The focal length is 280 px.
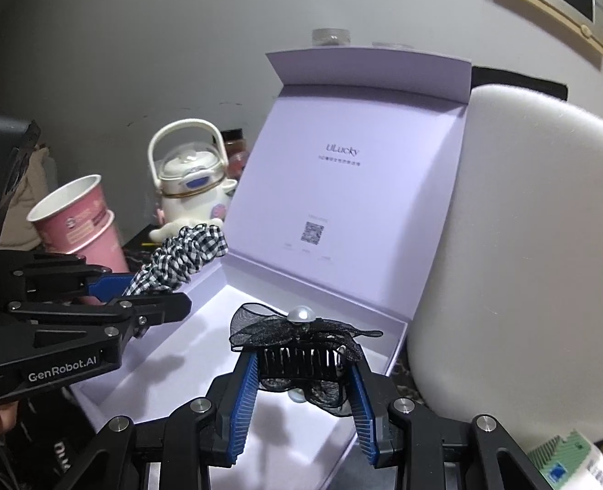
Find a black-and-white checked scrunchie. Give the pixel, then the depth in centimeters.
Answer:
[189, 252], 16.0 centimeters

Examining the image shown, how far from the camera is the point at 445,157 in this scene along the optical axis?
0.23 metres

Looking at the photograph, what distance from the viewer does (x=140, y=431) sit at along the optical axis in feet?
0.19

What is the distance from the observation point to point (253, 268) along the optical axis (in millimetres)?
292

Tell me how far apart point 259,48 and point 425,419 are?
1.807ft

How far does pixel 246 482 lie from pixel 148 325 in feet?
0.47

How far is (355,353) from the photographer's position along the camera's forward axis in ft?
0.33

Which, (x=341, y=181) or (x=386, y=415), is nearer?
(x=386, y=415)

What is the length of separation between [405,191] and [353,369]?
0.19m

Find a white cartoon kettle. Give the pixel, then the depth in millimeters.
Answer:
(192, 179), 275 millimeters

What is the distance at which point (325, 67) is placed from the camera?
271mm

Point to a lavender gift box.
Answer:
(395, 344)

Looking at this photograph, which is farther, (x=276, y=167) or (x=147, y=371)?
(x=276, y=167)

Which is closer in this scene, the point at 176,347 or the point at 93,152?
the point at 176,347

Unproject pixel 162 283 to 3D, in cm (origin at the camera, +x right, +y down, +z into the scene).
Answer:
(-8.3, 2.1, 15.3)

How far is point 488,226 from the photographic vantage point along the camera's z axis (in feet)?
0.53

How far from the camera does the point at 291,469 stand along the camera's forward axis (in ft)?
0.54

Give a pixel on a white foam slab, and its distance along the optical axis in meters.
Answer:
(537, 261), 0.118 meters

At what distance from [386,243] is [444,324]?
0.275ft

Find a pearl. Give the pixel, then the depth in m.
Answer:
(301,314), 0.109 m

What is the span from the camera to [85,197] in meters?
0.19

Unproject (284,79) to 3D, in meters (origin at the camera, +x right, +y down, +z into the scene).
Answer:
(-0.022, -0.212, 0.315)
